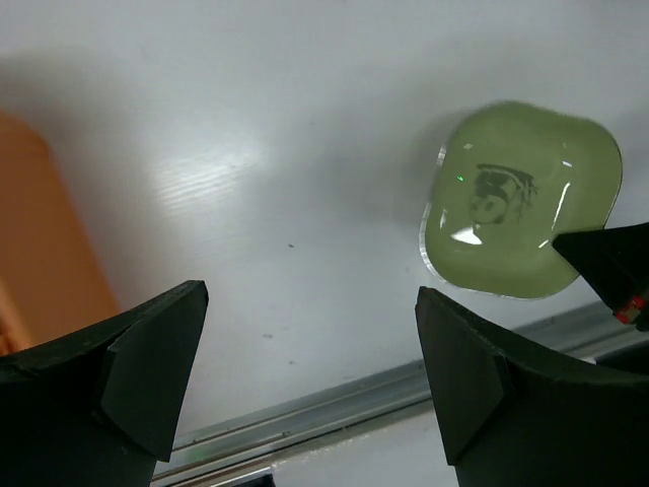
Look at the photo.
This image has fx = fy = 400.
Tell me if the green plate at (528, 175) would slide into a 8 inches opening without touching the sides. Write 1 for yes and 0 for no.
1
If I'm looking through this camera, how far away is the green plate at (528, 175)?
32.0 centimetres
